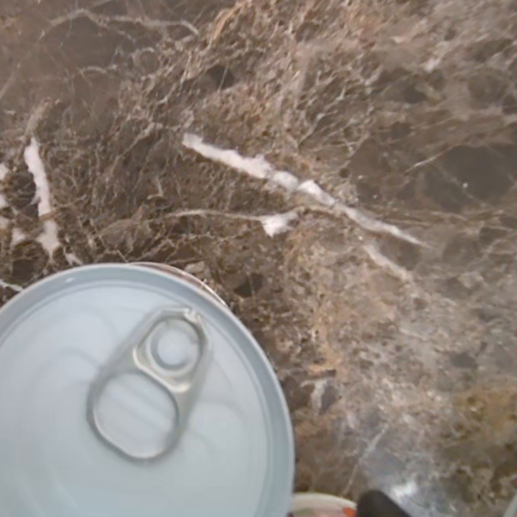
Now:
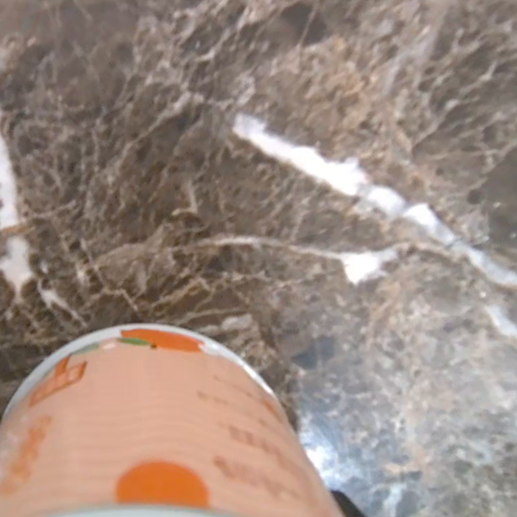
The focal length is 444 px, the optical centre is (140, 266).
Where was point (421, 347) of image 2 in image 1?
[322, 277]
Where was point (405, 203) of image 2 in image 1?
[298, 180]
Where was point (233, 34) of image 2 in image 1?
[178, 86]
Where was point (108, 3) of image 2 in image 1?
[102, 75]
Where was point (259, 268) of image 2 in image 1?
[206, 230]
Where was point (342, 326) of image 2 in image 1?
[266, 266]
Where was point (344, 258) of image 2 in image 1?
[262, 219]
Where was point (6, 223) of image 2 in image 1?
[43, 211]
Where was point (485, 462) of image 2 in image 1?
[382, 361]
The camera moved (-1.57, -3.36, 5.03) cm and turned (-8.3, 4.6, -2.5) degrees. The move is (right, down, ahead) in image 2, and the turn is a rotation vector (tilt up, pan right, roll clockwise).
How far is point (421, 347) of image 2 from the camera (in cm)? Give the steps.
In image 1: (322, 277)
Lens distortion: small
Without the rotation = (322, 277) rotated by (8.3, -4.6, 2.5) degrees = (283, 220)
Disparity in x = 283 − 421 = -138 px
Pixels from centre = 283 − 140 = 143 px
Depth = (focal length × move right − pixels from centre × move ahead) ÷ disparity = (444 × (-1.57) − 143 × 5.03) ÷ (-138) = (-697.08 − 719.29) ÷ (-138) = -1416.37 ÷ (-138) = 10.3 cm
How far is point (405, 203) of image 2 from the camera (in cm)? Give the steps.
In image 1: (298, 180)
Lens distortion: small, but non-square pixels can throw off triangulation
Depth by eye ≈ 9.8 cm
